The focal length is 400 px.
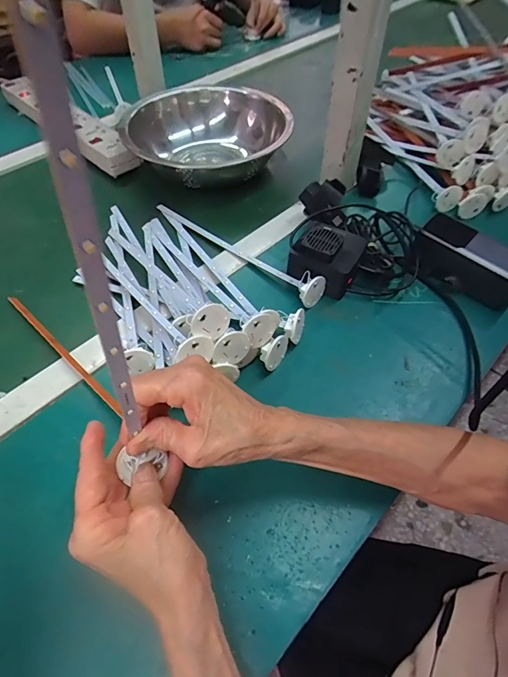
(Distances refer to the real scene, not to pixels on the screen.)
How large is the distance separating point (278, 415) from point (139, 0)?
748 millimetres

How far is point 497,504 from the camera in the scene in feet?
1.050

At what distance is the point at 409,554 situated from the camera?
0.462 metres

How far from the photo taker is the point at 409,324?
0.467 m

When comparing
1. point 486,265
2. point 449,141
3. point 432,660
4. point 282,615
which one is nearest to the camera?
point 282,615

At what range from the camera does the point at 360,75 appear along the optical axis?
1.598 feet

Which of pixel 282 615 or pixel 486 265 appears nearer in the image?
pixel 282 615

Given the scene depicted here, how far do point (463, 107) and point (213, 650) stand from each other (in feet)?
2.517

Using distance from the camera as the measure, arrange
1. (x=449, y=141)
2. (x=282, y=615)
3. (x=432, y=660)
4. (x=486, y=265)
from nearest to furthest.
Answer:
(x=282, y=615)
(x=432, y=660)
(x=486, y=265)
(x=449, y=141)

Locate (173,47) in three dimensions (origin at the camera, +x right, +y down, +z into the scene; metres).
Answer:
(-0.206, -0.740, 1.020)

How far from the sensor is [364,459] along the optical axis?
0.309 metres

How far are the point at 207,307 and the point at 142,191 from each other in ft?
1.191

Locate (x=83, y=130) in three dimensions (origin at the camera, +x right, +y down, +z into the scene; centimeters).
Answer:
(-28.7, -35.1, 67.5)

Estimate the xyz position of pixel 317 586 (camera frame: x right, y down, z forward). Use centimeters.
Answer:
(4.9, 19.3, 31.2)

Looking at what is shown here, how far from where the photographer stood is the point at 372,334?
458mm

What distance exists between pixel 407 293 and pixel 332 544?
307 millimetres

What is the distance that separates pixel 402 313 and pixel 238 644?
36.6 centimetres

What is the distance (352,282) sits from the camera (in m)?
0.500

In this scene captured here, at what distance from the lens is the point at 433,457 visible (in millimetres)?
311

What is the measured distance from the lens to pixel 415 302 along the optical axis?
49.0cm

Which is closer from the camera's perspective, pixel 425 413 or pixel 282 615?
pixel 282 615

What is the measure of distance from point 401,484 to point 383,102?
2.373 feet

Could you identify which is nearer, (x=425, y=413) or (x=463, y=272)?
(x=425, y=413)
